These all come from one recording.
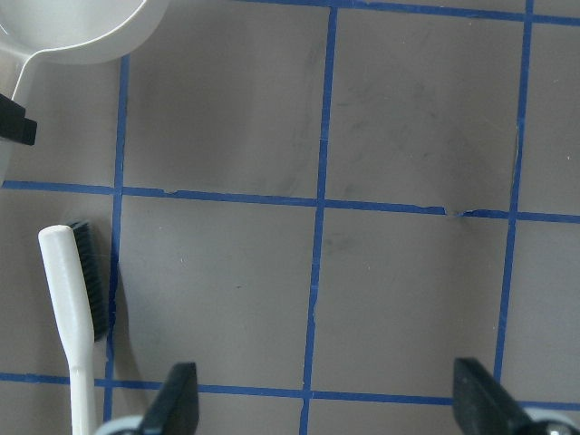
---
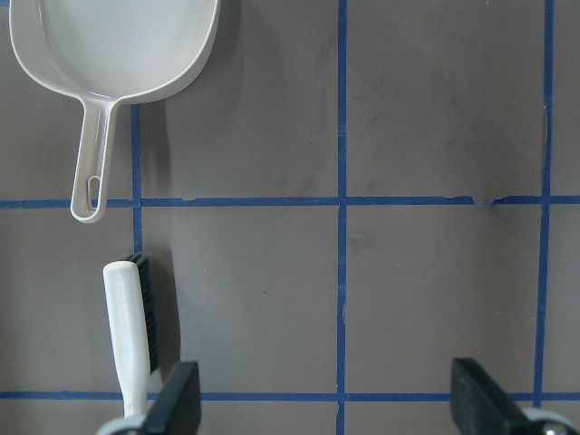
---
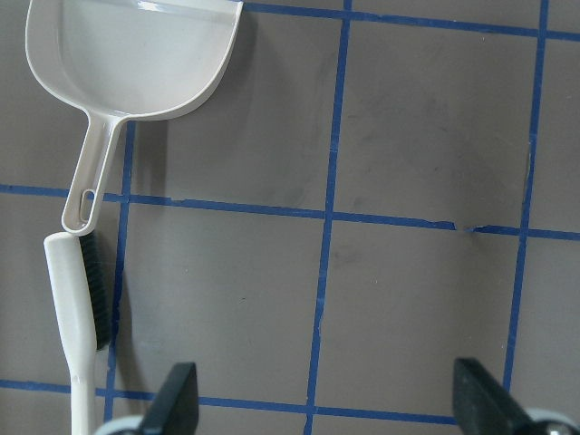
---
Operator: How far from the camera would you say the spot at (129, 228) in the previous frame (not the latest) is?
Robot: 0.503 meters
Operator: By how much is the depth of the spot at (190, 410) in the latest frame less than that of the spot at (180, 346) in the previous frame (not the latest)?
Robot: 0.376 meters
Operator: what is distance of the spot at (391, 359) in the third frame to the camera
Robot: 0.512 meters
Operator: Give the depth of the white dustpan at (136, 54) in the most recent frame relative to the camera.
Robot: 0.497 meters
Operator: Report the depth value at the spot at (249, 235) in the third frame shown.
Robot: 0.505 meters
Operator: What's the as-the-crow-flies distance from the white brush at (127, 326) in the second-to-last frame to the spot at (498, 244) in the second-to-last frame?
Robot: 0.434 meters
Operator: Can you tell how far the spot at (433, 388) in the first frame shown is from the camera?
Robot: 0.525 meters
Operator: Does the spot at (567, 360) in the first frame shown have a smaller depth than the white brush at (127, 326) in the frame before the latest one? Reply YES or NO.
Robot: NO
